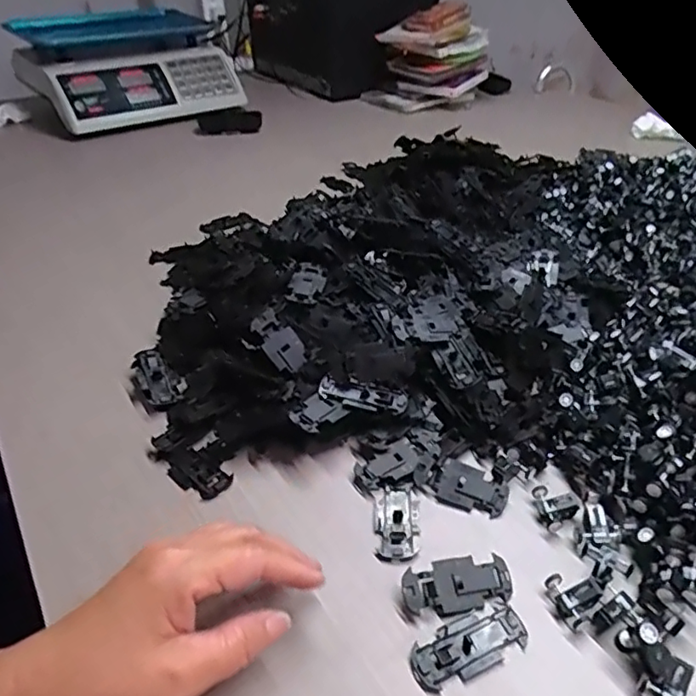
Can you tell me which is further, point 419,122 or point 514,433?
point 419,122

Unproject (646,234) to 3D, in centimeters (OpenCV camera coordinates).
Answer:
(33.0, -12.5, 62.8)

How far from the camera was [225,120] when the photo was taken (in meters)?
1.108

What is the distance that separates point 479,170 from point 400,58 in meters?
0.499

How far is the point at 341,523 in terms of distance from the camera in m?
0.385

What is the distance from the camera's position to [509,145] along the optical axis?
4.407 feet

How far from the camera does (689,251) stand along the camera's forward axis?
2.049ft

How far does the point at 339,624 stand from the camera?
32.6 cm

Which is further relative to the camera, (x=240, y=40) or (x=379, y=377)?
(x=240, y=40)

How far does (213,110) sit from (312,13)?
28.4cm

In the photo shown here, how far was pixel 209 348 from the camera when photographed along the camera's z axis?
49.8 cm

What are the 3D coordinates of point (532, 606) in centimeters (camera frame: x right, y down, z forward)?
(10.9, 15.2, 33.1)

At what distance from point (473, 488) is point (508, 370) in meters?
0.130

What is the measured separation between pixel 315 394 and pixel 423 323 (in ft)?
0.371

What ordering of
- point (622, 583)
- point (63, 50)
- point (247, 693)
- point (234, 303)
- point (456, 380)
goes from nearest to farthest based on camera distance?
point (247, 693)
point (622, 583)
point (456, 380)
point (234, 303)
point (63, 50)

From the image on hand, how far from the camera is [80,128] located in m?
1.044

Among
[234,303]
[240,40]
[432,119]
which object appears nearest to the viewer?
[234,303]

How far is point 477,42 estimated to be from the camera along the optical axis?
1117 mm

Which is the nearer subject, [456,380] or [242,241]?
[456,380]

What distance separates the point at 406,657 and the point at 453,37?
1085 mm

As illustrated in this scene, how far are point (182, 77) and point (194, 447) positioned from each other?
0.886 meters

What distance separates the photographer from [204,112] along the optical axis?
113.1 cm

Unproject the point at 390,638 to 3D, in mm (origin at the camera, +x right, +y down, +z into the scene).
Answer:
(24, 163, 319)
